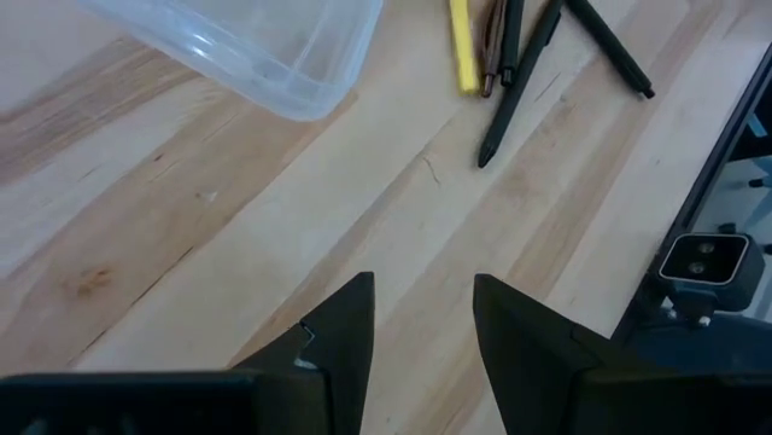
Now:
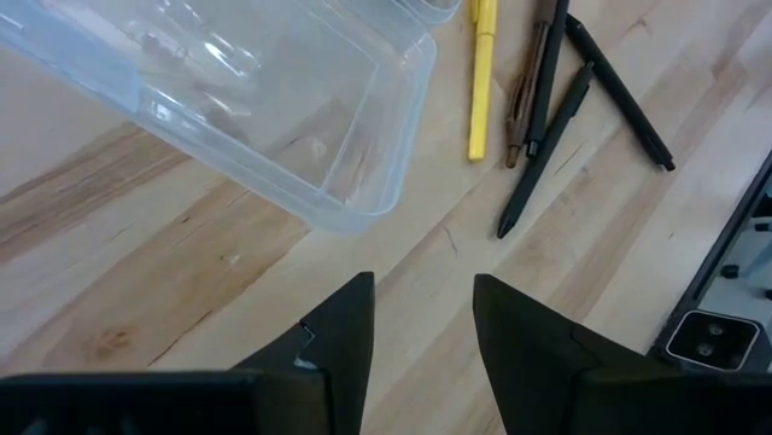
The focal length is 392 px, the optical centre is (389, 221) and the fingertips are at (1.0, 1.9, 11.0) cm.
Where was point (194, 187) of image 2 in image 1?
[165, 125]
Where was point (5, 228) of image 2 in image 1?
out of view
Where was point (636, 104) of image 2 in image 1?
[610, 32]
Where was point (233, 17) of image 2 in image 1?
out of view
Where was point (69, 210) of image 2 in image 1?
[35, 151]
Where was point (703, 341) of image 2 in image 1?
[695, 260]
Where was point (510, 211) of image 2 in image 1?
[490, 141]
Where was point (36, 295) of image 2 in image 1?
[9, 236]
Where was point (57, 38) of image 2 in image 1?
out of view
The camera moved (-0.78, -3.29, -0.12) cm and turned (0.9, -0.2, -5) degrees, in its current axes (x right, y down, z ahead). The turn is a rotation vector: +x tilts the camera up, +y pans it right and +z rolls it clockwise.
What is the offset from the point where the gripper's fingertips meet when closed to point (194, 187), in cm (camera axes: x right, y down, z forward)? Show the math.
Match in image 1: (165, 125)
Lens distortion: small
Corrected for the turn = (165, 125) rotated by (-0.9, 0.2, 5) degrees = (177, 113)
Disparity in y = 113 − 187 = -74 px
Pixels from centre = 113 − 221 = -108 px
Depth = (focal length × move down − pixels from centre × move ahead) / disparity = (392 × (-3.29) − (-108) × (-0.12)) / (-74) = (-1289.68 − 12.96) / (-74) = -1302.64 / (-74) = 17.6 cm
Right of the camera = (x − centre x) × depth / focal length = (194 − 389) × 17.6 / 392 = -8.8 cm
Down from the camera = (y − centre y) × depth / focal length = (187 − 221) × 17.6 / 392 = -1.5 cm
Offset = (right, down, depth) − fingertips = (-8.8, -1.5, 17.6) − (1.0, 1.9, 11.0) = (-9.8, -3.4, 6.6) cm
Would closing now pinch that exact spot? no
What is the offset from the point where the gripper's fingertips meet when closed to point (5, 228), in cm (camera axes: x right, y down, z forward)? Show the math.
Match in image 1: out of view, so can't triangulate
Depth by eye ≈ 14.7 cm
Right of the camera ≈ -14.6 cm
Down from the camera ≈ 0.3 cm
Offset = (right, down, depth) − fingertips = (-14.6, 0.3, 14.7) − (1.0, 1.9, 11.0) = (-15.6, -1.6, 3.7) cm
Would closing now pinch that exact spot? no
